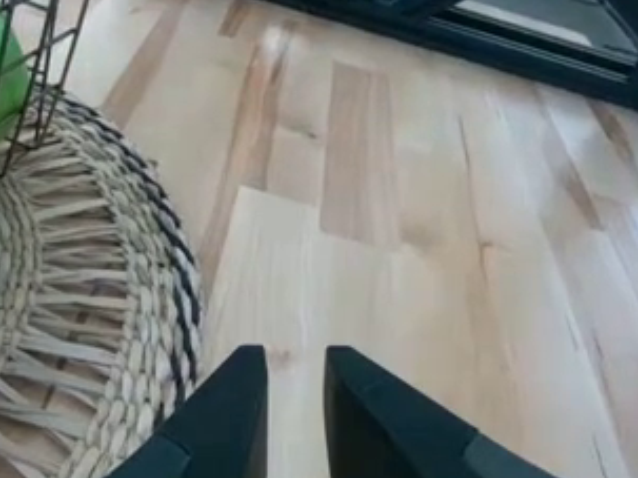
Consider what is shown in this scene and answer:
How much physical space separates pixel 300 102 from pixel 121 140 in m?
0.15

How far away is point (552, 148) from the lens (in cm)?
51.1

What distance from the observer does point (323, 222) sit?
349 mm

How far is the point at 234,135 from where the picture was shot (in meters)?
0.39

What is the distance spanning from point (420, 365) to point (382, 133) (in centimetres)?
19.8

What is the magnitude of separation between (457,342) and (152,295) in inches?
5.40

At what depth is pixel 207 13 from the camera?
51.6cm

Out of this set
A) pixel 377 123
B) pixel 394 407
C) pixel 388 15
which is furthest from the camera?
pixel 388 15

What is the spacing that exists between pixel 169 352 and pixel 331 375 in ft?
0.51

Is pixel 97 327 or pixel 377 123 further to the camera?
pixel 377 123

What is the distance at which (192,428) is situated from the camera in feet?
0.24

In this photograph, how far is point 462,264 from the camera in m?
0.36

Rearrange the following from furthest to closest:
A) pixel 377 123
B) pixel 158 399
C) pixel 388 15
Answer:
1. pixel 388 15
2. pixel 377 123
3. pixel 158 399

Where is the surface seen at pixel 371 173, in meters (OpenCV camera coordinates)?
(0.029, -0.038, 0.404)

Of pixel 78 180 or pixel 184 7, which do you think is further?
pixel 184 7

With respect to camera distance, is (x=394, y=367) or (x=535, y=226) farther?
(x=535, y=226)

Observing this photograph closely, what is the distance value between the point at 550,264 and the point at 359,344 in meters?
0.15

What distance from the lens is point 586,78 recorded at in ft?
2.02

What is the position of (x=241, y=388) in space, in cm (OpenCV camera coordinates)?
(-1.0, 1.9, 8.6)

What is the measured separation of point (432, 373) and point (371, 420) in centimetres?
21.5

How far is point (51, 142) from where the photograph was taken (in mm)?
314

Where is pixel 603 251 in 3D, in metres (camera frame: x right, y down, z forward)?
(0.162, 0.008, 0.415)

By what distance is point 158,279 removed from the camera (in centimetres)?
26.5
